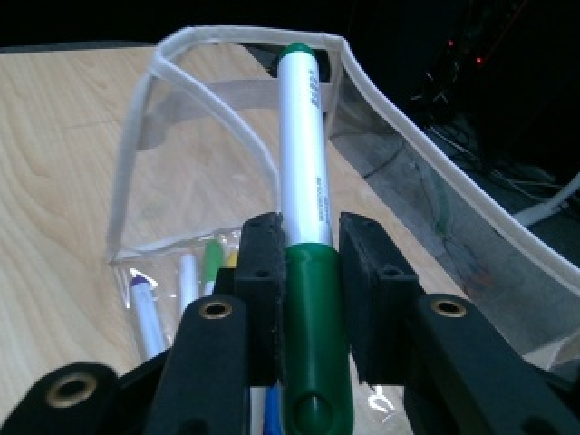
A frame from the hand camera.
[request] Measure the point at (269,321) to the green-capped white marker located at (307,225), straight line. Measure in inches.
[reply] 1.6
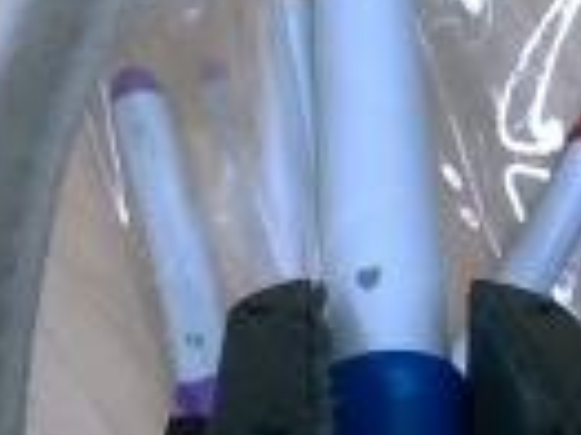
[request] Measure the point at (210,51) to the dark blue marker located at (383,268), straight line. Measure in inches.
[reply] 6.6
